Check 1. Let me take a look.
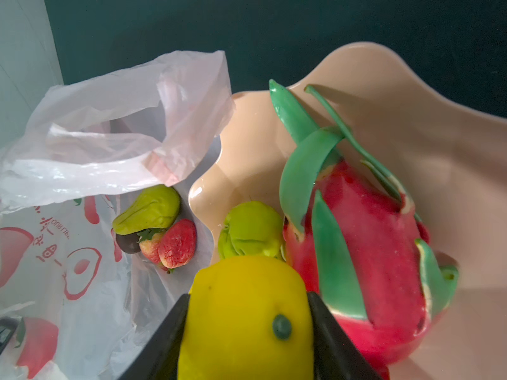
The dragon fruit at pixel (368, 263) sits 0.113 m from the camera.
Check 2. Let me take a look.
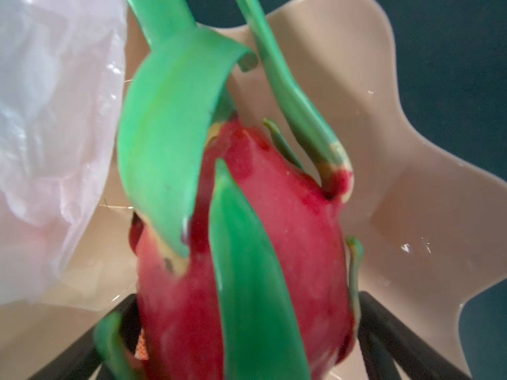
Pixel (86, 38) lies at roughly 0.059 m from the camera.
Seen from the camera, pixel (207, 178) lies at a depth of 0.067 m.
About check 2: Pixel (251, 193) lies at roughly 0.069 m from the camera.
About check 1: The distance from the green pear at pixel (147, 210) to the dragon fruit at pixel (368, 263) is 0.283 m.
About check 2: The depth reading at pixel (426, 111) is 0.140 m.
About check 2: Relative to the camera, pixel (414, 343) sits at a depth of 0.068 m.
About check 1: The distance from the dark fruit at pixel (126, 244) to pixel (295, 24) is 0.374 m.
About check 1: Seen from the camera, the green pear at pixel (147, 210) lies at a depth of 0.302 m.
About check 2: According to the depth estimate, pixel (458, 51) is 0.135 m from the camera.
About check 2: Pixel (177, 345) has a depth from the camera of 0.066 m.
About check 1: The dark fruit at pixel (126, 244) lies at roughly 0.351 m from the camera.
